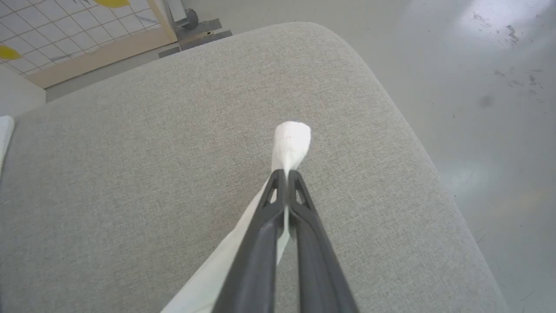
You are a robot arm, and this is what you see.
**Question:** By what amount is the surface at column 233, row 103 deeper than the surface at column 145, row 208? (Unit: cm) Round it. Leave out the unit.
**Answer:** 5

**Question:** Could you estimate how far the surface at column 182, row 144 is from the camera? (Unit: cm) Round it. Leave out the unit.
**Answer:** 22

**Question:** Between the surface at column 59, row 164 and the surface at column 116, row 281, which is nearer the lens?
**Answer:** surface at column 116, row 281

**Question:** What's the distance from my viewpoint to the surface at column 217, row 181? (Unit: cm) Round it. Leave out the unit.
**Answer:** 20

